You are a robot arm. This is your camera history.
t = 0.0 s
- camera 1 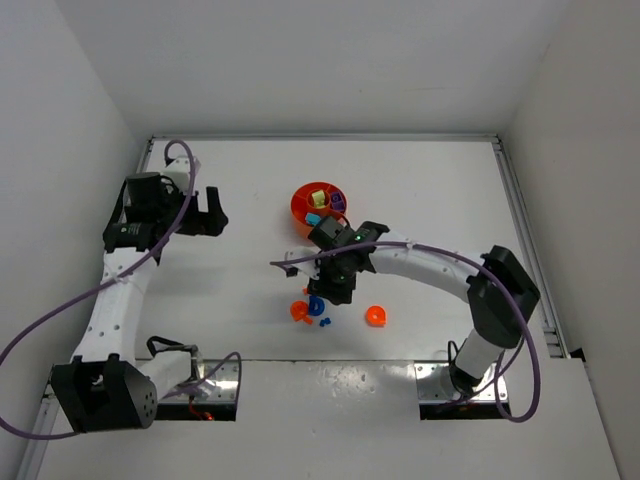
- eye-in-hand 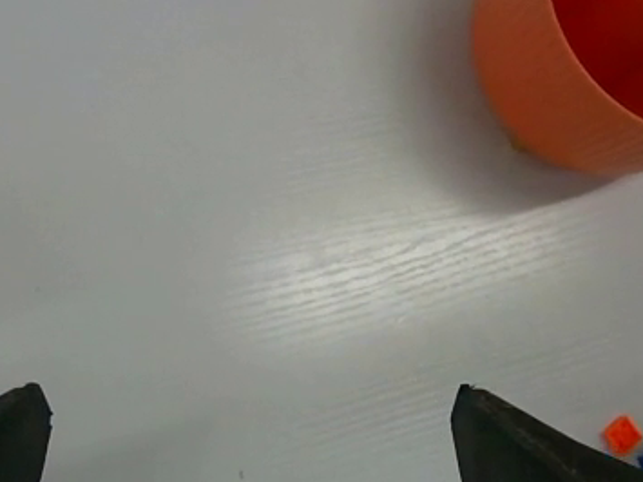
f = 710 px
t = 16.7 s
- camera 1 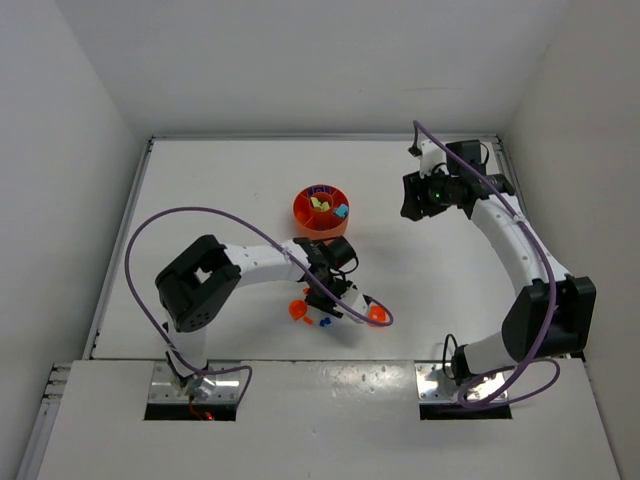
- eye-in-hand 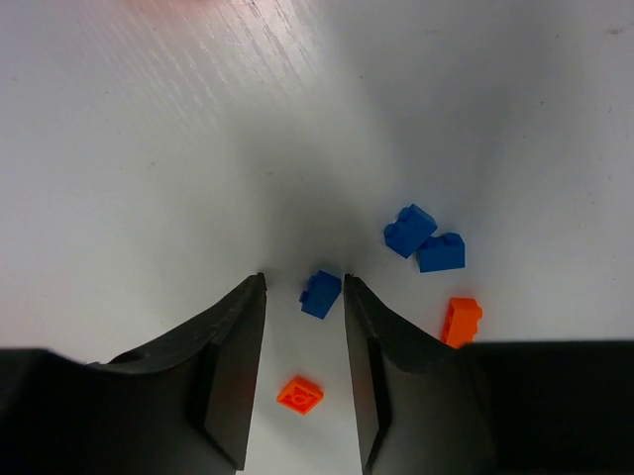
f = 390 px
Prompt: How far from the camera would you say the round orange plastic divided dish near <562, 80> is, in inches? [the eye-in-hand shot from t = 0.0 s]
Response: 12.6 inches

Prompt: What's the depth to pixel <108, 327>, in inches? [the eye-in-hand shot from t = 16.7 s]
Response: 6.6 inches

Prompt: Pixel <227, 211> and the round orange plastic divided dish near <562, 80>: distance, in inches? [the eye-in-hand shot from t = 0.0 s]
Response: 6.5 inches

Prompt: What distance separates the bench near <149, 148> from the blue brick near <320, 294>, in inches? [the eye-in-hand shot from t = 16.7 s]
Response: 3.1 inches

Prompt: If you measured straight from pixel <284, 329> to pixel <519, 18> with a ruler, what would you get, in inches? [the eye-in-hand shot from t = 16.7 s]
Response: 5.3 inches

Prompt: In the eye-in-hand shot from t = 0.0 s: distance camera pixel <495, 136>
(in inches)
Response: 15.6 inches

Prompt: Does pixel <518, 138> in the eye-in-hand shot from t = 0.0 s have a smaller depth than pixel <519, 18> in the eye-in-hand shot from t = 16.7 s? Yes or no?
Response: no

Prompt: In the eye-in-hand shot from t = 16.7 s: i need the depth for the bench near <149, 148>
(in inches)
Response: 5.1 inches

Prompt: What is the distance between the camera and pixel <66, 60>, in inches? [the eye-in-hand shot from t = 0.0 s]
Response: 13.9 inches

